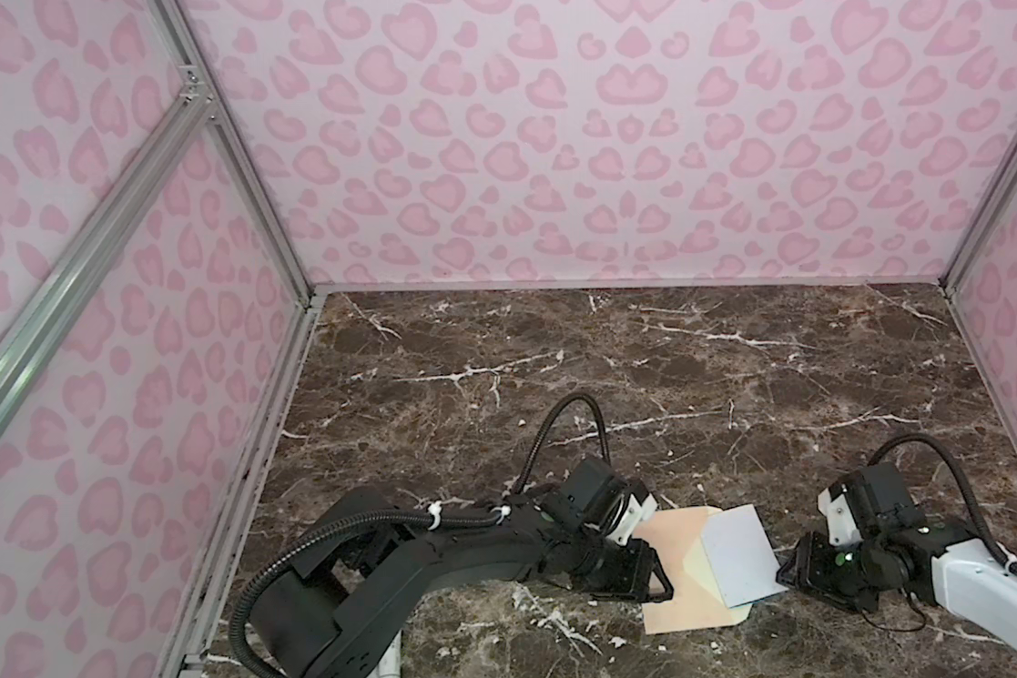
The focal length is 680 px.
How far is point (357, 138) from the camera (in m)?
1.047
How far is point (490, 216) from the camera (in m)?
1.157
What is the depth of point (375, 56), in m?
0.949
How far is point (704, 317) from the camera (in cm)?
118.9
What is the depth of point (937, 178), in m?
1.104
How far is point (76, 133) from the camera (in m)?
0.756
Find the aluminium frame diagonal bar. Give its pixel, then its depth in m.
(109, 218), 0.756 m
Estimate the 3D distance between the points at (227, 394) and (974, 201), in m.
1.246
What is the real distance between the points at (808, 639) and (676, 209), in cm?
67.8
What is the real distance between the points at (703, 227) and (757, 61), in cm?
29.7
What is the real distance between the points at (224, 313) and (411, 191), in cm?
34.4
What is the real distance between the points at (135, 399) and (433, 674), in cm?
50.3
